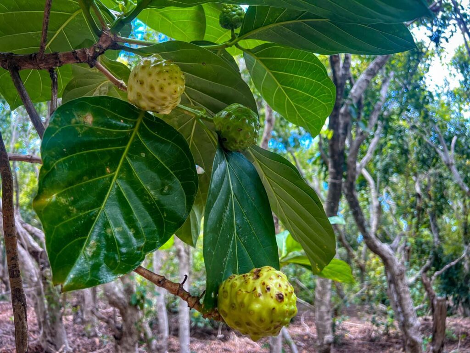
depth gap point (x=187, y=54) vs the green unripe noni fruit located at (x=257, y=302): 10.9 cm
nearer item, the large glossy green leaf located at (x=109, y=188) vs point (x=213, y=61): The large glossy green leaf located at (x=109, y=188)
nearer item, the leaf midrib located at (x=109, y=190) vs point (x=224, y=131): The leaf midrib located at (x=109, y=190)
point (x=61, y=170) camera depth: 44.9 cm
